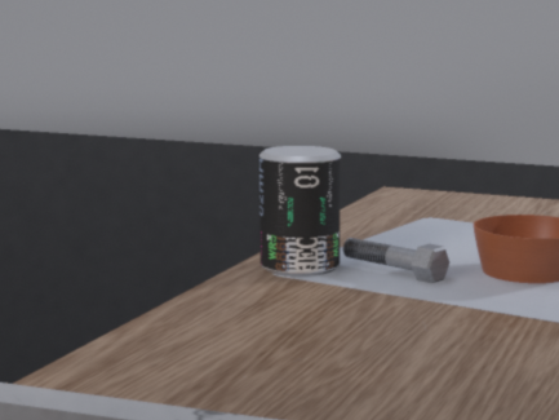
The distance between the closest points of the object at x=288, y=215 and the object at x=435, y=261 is 4 mm.
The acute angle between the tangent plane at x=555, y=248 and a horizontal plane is 79°.
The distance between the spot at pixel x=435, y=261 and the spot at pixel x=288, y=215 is 138 mm.
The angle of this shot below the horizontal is 11°.
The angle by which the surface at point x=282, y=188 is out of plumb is 0°.
